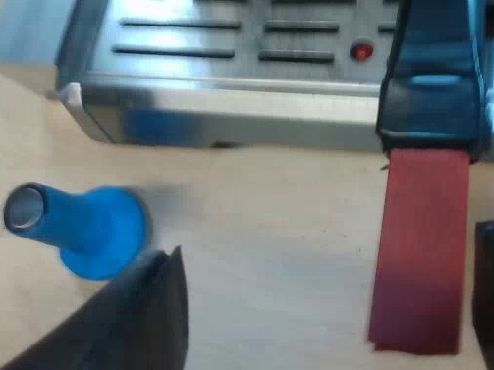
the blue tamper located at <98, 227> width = 0.068 m
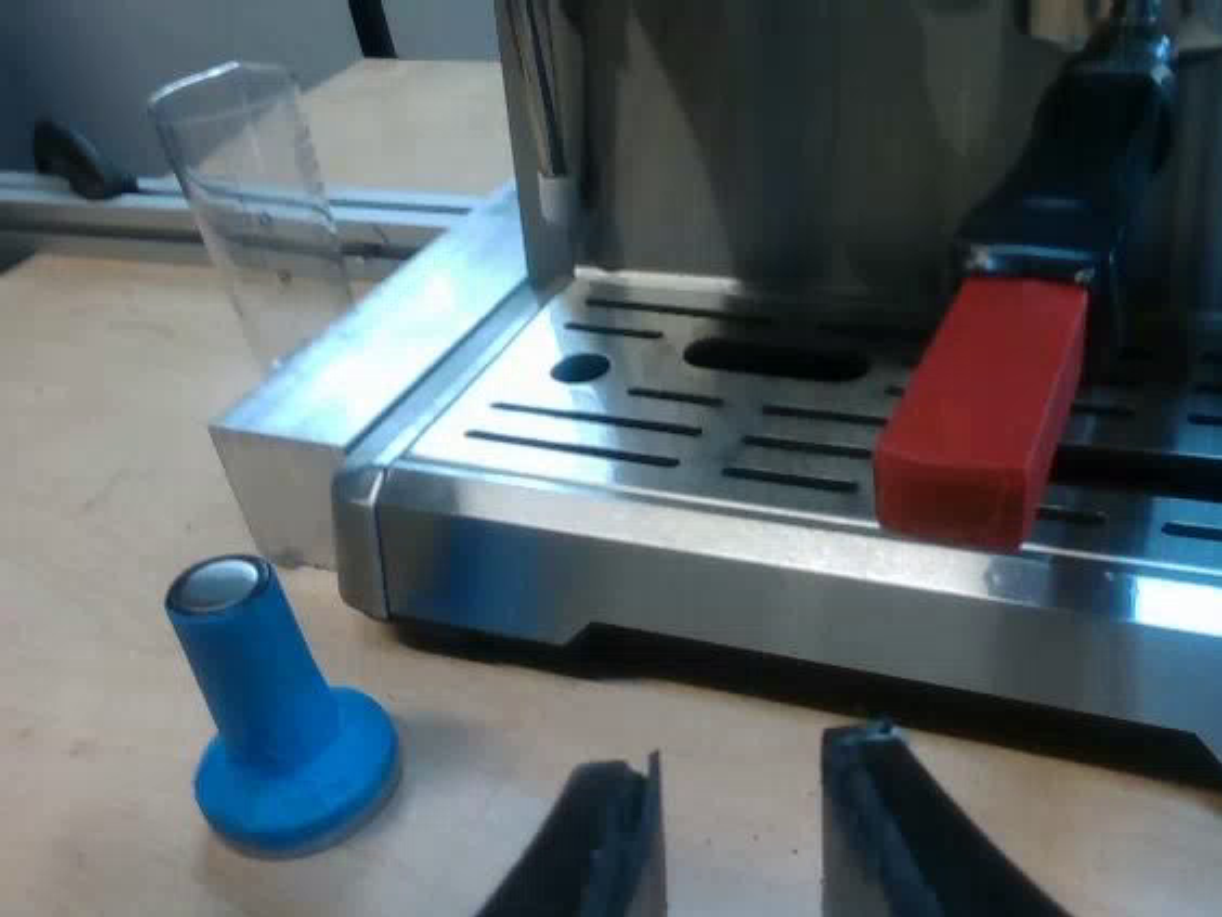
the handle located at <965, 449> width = 0.022 m
